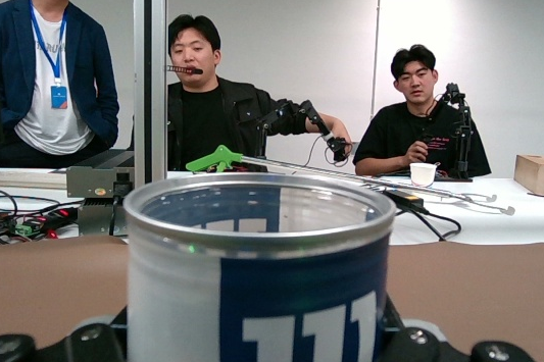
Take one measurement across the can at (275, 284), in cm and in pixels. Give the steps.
Actual span ≈ 7.1 cm
Endpoints: (128, 284), (385, 284)
Span in pixels = 385 − 128 = 257 px
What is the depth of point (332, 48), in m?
3.657
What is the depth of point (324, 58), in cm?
366.5
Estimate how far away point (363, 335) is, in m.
0.105
